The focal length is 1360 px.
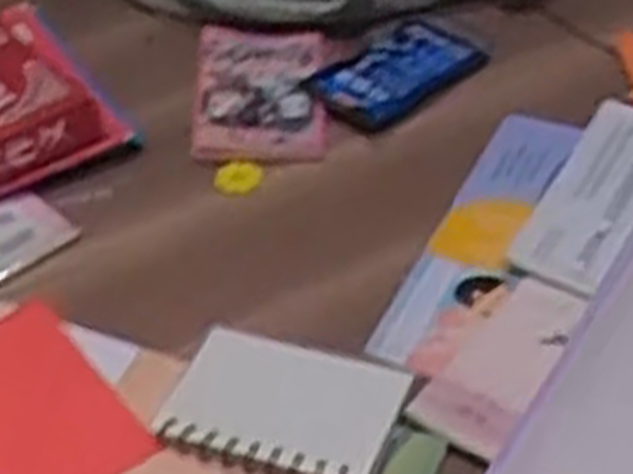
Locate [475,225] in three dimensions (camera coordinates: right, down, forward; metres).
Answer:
(0.100, -0.007, 0.867)

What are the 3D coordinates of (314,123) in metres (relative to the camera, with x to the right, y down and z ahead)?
(-0.001, -0.082, 0.983)

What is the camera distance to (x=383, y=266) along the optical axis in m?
0.913

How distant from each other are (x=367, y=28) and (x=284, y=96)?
110 mm

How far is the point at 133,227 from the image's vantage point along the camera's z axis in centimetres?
91.9

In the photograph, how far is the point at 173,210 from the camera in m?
0.930

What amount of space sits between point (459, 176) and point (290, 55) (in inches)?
6.36

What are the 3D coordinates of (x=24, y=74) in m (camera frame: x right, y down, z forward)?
(-0.213, -0.119, 0.974)

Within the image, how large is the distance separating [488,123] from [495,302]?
0.236 meters

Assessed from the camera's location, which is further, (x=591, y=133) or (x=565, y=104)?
(x=565, y=104)

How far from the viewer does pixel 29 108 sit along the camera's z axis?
927mm

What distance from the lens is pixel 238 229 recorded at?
3.111 ft

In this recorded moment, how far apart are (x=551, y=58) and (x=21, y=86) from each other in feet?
1.300

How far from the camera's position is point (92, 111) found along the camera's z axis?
921 mm

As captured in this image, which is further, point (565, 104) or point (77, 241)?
point (565, 104)

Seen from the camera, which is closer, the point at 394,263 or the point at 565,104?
the point at 394,263

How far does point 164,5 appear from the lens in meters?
1.107

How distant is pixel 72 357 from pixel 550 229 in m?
0.308

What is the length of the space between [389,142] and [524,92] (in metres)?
0.130

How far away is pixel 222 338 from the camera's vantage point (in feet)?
2.640

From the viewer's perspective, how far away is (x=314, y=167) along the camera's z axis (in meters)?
0.971
